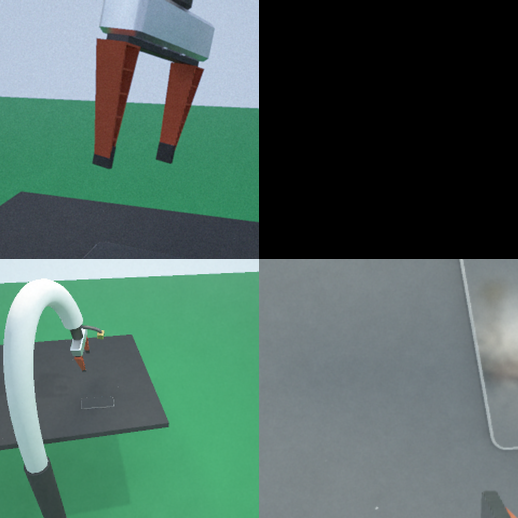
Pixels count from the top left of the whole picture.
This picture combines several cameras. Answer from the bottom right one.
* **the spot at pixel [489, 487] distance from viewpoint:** 33.7 cm.
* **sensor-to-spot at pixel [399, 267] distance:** 32.0 cm.
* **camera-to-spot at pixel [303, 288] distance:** 33.7 cm.
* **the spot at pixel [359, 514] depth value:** 36.4 cm.
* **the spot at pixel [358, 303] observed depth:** 33.1 cm.
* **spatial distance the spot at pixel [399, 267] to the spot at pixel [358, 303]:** 3.9 cm.
